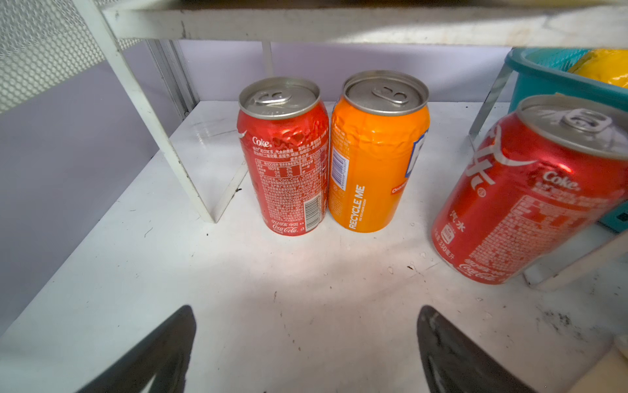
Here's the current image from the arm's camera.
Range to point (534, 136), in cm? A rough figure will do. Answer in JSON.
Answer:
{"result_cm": 11}
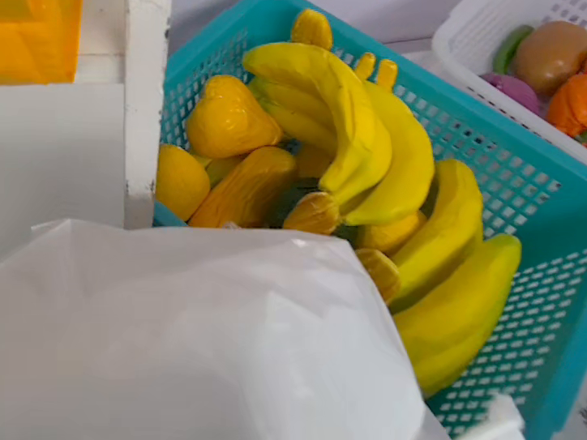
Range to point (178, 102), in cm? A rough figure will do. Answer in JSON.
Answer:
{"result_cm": 47}
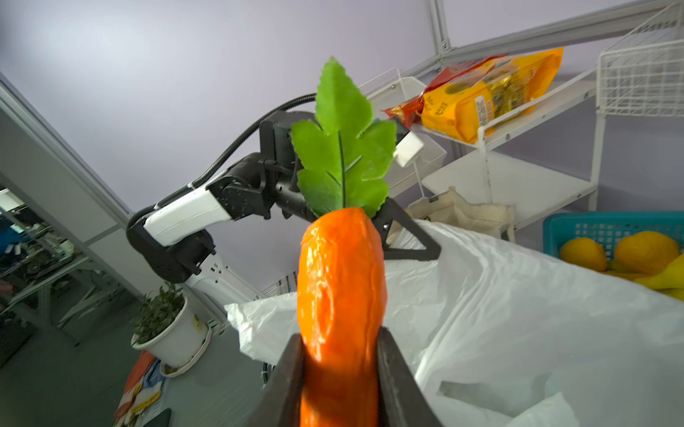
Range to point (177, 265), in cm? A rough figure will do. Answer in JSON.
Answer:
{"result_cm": 42}
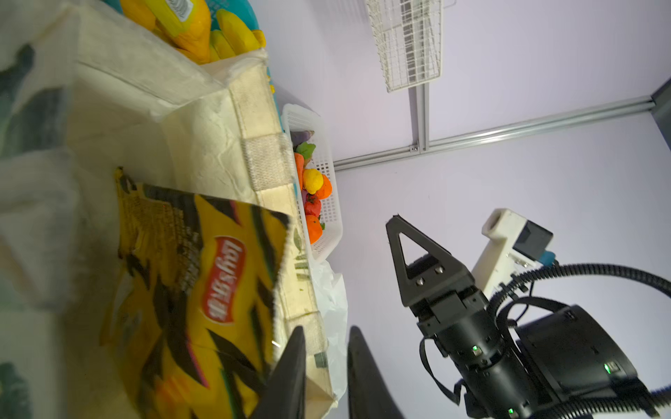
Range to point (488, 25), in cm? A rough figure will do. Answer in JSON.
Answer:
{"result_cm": 46}
